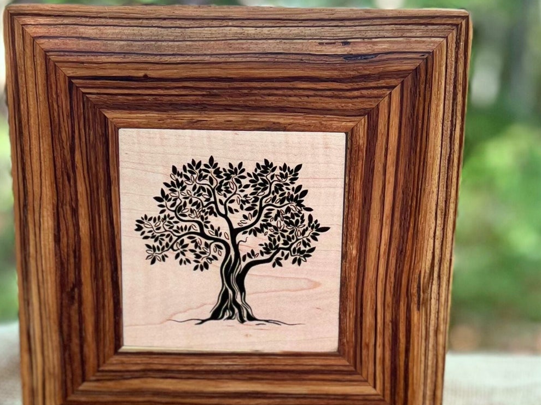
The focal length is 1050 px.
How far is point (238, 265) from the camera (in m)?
0.494
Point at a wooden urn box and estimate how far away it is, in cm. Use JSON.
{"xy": [236, 219], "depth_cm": 49.0}
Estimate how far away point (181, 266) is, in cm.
49.5
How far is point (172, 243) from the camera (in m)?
0.493
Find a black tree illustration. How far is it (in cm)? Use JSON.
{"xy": [231, 226], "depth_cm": 49.1}
